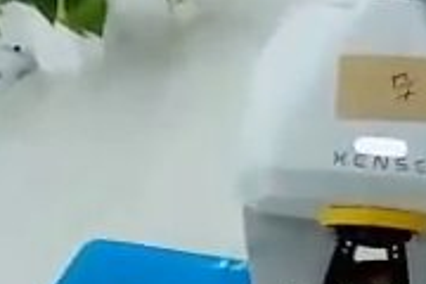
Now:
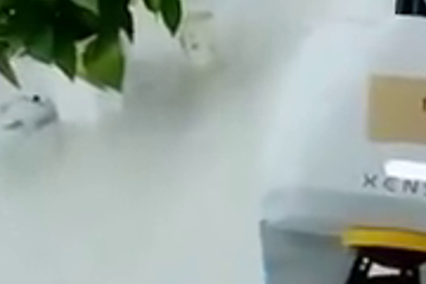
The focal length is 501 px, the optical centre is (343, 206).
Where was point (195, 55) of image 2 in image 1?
[179, 9]
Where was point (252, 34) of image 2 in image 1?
out of view
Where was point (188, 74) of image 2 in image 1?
[171, 27]
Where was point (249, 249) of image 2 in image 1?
[224, 187]
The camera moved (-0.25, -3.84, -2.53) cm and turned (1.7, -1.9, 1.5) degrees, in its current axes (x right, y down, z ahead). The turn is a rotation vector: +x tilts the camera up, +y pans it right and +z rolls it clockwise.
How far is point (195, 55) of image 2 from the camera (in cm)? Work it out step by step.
Match in image 1: (179, 9)
Lens distortion: too large to triangulate
Estimated depth ~ 77.7 cm
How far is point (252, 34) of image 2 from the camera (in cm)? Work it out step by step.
Match in image 1: out of view, so can't triangulate
Estimated depth ~ 91.5 cm
